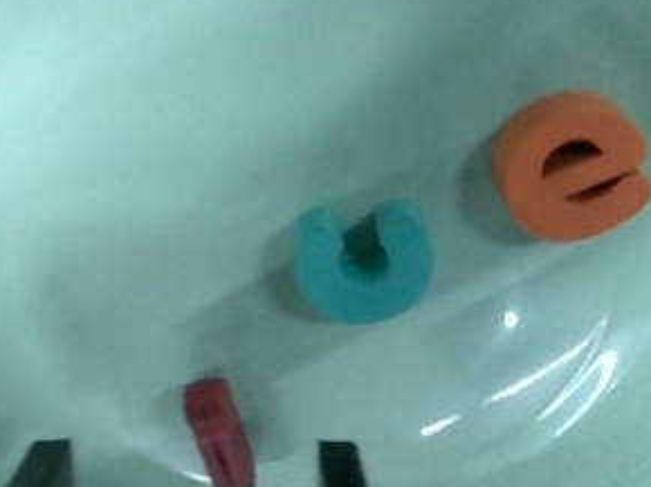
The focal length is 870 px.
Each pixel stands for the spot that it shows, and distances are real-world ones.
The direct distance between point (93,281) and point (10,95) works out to four centimetres.
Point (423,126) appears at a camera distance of fifteen centimetres.
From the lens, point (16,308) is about sixteen centimetres away.
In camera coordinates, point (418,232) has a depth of fifteen centimetres.
